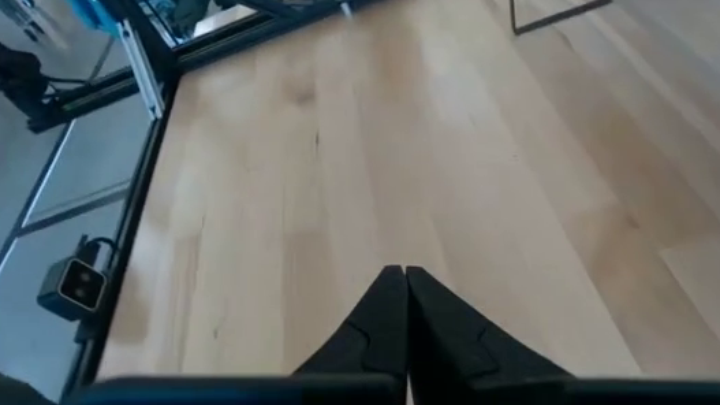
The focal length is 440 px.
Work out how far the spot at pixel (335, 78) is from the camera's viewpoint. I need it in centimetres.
57.7
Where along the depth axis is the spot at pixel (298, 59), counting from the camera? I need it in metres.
0.643
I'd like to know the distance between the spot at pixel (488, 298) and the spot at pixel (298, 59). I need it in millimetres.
460
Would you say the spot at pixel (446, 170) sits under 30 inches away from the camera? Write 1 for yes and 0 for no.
1
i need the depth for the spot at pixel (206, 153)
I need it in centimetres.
56.8
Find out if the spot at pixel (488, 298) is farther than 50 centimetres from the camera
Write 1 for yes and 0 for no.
0
